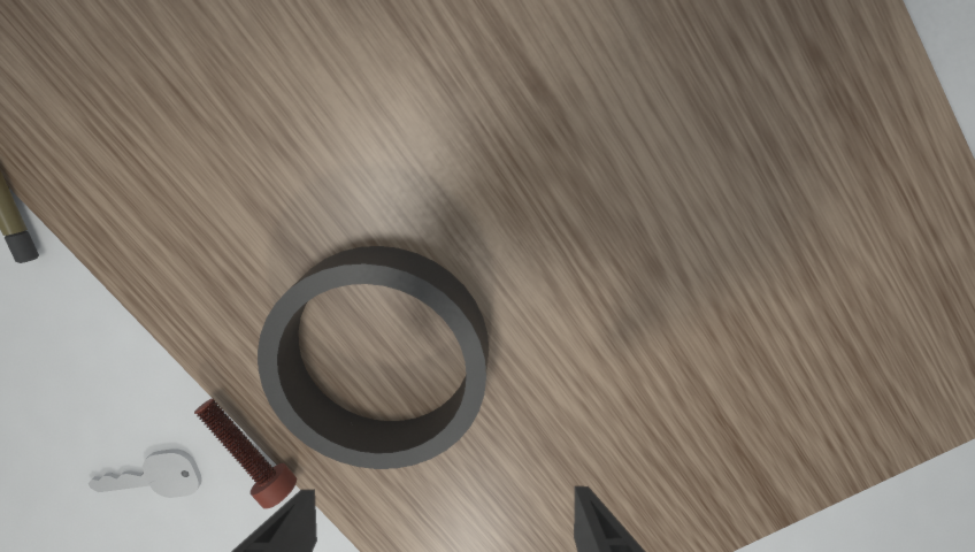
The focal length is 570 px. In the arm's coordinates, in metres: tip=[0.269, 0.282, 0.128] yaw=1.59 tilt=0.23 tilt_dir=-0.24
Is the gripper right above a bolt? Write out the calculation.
Bolt: at (248, 457)
Where the gripper would land: (469, 363)
Gap right in the picture ≈ -0.099 m
Gap up in the picture ≈ -0.043 m
Picture right, in the arm's axes = (cos(yaw), sin(yaw)) = (cos(1.59), sin(1.59)) = (-0.019, 1.000)
Picture up, in the arm's axes = (-sin(yaw), cos(yaw)) = (-1.000, -0.019)
Move = gap right × picture right + gap up × picture up = -0.099 × (-0.019, 1.000) + (-0.043) × (-1.000, -0.019) = (0.045, -0.098) m
Target = tip + move = (0.269, 0.282) + (0.045, -0.098) = (0.314, 0.184) m
Distance to move = √(0.045² + (-0.098)²) = 0.108 m
Lined up (within 0.02 m)? 0.108 ≥ 0.02, so no
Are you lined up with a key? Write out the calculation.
Key: at (156, 475)
Where the gripper would land: (469, 363)
Gap right in the picture ≈ -0.152 m
Gap up in the picture ≈ -0.064 m
Picture right, in the arm's axes = (cos(yaw), sin(yaw)) = (cos(1.59), sin(1.59)) = (-0.019, 1.000)
Picture up, in the arm's axes = (-sin(yaw), cos(yaw)) = (-1.000, -0.019)
Move = gap right × picture right + gap up × picture up = -0.152 × (-0.019, 1.000) + (-0.064) × (-1.000, -0.019) = (0.067, -0.151) m
Target = tip + move = (0.269, 0.282) + (0.067, -0.151) = (0.336, 0.131) m
Distance to move = √(0.067² + (-0.151)²) = 0.165 m
Lined up (within 0.02 m)? 0.165 ≥ 0.02, so no
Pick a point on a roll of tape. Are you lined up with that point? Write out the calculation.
Roll of tape: at (346, 426)
Where the gripper would land: (469, 363)
Gap right in the picture ≈ -0.054 m
Gap up in the picture ≈ -0.027 m
Picture right, in the arm's axes = (cos(yaw), sin(yaw)) = (cos(1.59), sin(1.59)) = (-0.019, 1.000)
Picture up, in the arm's axes = (-sin(yaw), cos(yaw)) = (-1.000, -0.019)
Move = gap right × picture right + gap up × picture up = -0.054 × (-0.019, 1.000) + (-0.027) × (-1.000, -0.019) = (0.028, -0.053) m
Target = tip + move = (0.269, 0.282) + (0.028, -0.053) = (0.297, 0.229) m
Distance to move = √(0.028² + (-0.053)²) = 0.060 m
Lined up (within 0.02 m)? 0.060 ≥ 0.02, so no
